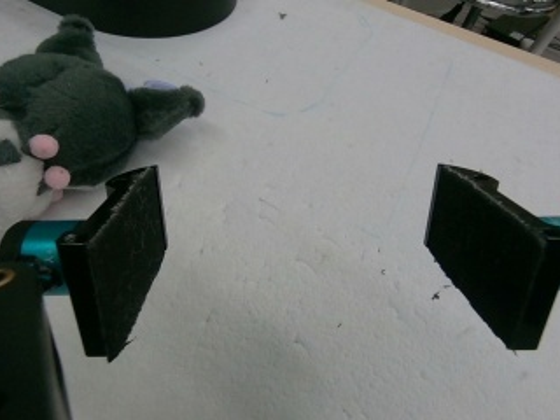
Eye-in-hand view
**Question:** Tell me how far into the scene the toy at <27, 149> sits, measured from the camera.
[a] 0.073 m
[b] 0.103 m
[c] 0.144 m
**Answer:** [c]

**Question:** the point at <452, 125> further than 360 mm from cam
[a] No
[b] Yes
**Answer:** [a]

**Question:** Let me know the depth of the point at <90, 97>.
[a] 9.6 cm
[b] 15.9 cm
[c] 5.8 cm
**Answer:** [b]

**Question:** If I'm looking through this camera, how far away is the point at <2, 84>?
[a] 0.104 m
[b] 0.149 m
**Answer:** [b]

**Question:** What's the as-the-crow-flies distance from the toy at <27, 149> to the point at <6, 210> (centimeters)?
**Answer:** 2.5 cm

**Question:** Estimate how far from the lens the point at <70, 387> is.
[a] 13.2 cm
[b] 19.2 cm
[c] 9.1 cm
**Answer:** [a]

